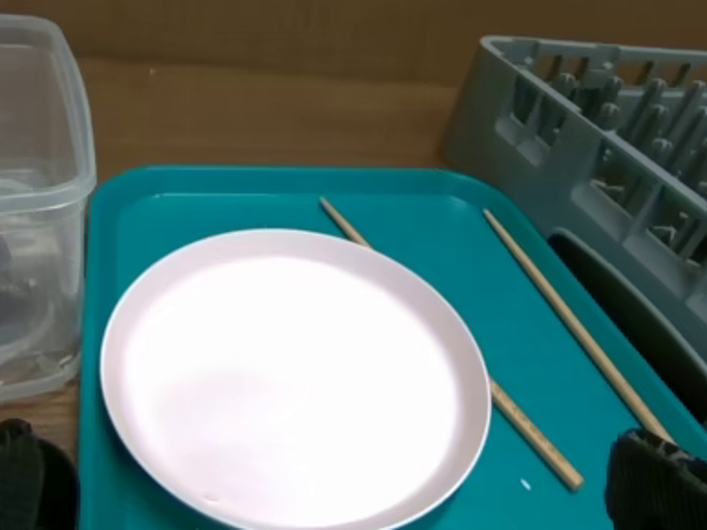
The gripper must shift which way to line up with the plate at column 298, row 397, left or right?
left
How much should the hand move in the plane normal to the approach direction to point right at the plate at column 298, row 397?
1.3 centimetres left; 12.0 centimetres down
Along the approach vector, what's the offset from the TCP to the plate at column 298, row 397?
15.3 centimetres
